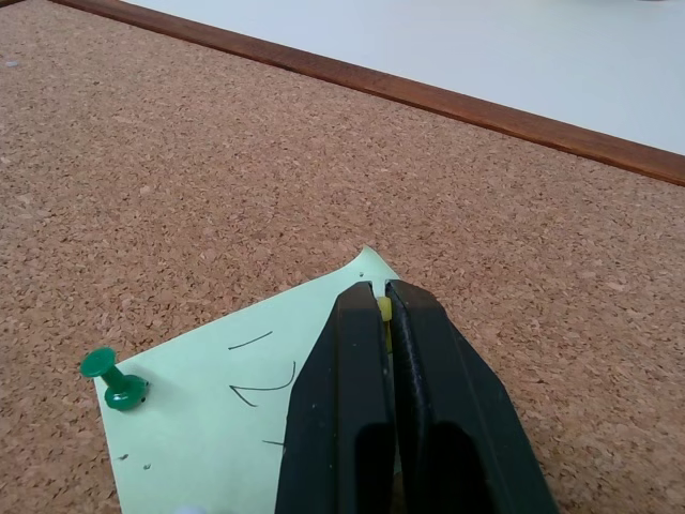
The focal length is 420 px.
[request] Point to the green note, then give the depth in millimetres. If it isn't there, say "NOT_FOUND".
[reply] [230, 413], 89mm
